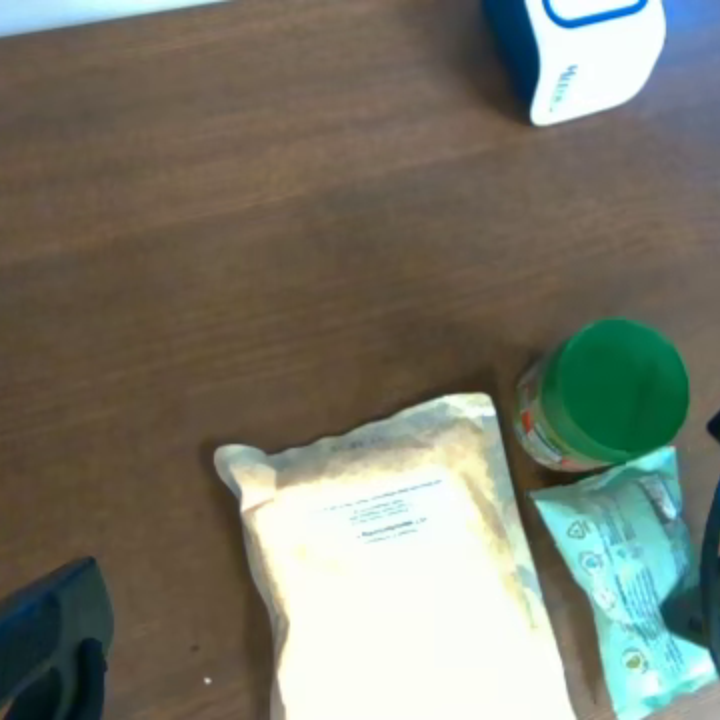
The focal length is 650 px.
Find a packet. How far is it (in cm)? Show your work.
Location: (383, 529)
Edges: (271, 611), (529, 553)
Size in the image = √((529 − 271)² + (611 − 553)²) = 264 px
Physical size ≈ 13.3 cm
Depth = focal length × physical size ÷ size in the image = 650 × 13.3 ÷ 264 = 32.7 cm
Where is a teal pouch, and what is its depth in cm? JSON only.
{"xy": [615, 513], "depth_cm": 33.5}
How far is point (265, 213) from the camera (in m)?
0.386
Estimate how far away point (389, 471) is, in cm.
33.3
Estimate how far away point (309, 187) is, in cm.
39.5
